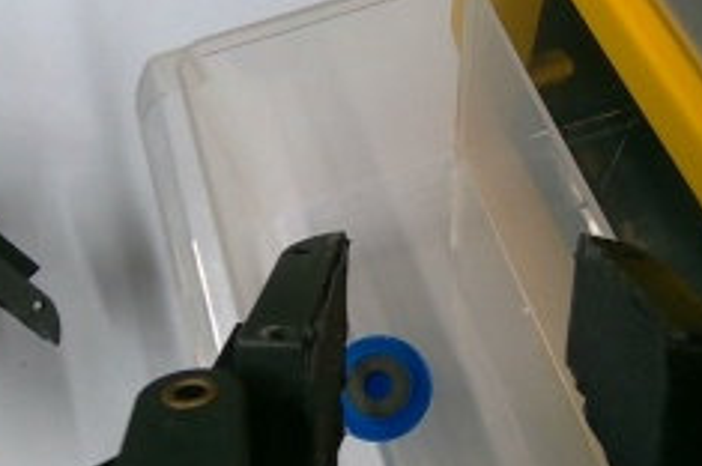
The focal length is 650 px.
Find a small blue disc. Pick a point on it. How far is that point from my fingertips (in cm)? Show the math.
Where the fingertips would meet: pixel (447, 273), depth ≈ 11.2 cm
Small blue disc: pixel (383, 386), depth ≈ 18.1 cm
Forward = object depth - fingertip depth = 18.1 - 11.2 = 6.9 cm
Right of the fingertips ≈ -1.2 cm
Down from the fingertips ≈ 3.6 cm
Straight-line distance = sqrt(forward^2 + right^2 + down^2) = sqrt(6.9^2 + (-1.2)^2 + 3.6^2) = 7.9 cm
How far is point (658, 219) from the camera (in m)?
0.230
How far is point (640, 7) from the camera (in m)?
0.122
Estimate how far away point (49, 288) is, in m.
0.228
